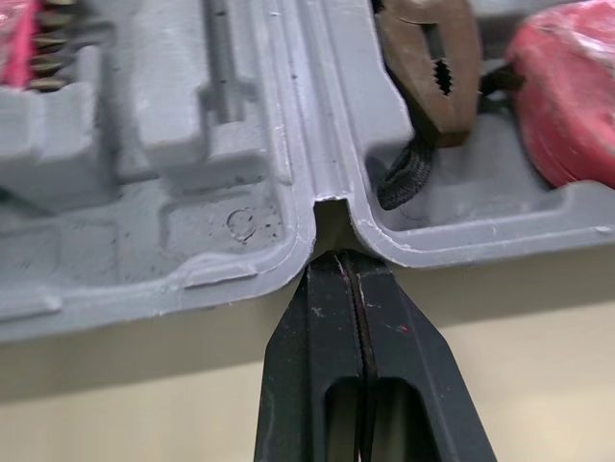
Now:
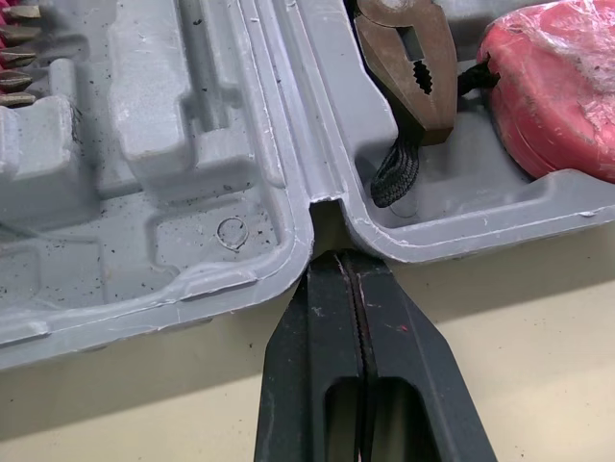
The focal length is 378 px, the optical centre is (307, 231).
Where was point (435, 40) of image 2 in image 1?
[460, 39]
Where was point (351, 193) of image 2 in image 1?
[356, 194]
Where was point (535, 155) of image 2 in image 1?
[556, 164]
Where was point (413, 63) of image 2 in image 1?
[434, 61]
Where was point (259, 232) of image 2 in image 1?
[267, 225]
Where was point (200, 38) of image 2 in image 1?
[222, 30]
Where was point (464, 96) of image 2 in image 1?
[488, 97]
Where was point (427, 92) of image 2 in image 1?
[445, 93]
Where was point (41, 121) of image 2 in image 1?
[67, 107]
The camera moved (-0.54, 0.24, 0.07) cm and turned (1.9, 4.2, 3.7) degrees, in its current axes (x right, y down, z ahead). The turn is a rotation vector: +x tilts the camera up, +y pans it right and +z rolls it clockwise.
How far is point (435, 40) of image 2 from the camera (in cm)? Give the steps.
Match in image 1: (460, 39)
Lens distortion: small
Without the rotation = (460, 39) rotated by (-1.9, -4.2, -3.7) degrees = (415, 51)
Disparity in x = 415 - 435 = -20 px
Pixels from centre = 415 - 307 = 108 px
Depth = (focal length · move right - pixels from centre · move ahead) / disparity = (378 · (-0.54) - 108 · 0.07) / (-20) = (-204.12 - 7.56) / (-20) = -211.68 / (-20) = 10.6 cm
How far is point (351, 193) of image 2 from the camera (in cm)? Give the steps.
Match in image 1: (356, 194)
Lens distortion: small
Without the rotation = (356, 194) rotated by (-1.9, -4.2, -3.7) degrees = (326, 205)
Disparity in x = 326 - 351 = -25 px
Pixels from centre = 326 - 307 = 19 px
Depth = (focal length · move right - pixels from centre · move ahead) / disparity = (378 · (-0.54) - 19 · 0.07) / (-25) = (-204.12 - 1.33) / (-25) = -205.45 / (-25) = 8.2 cm
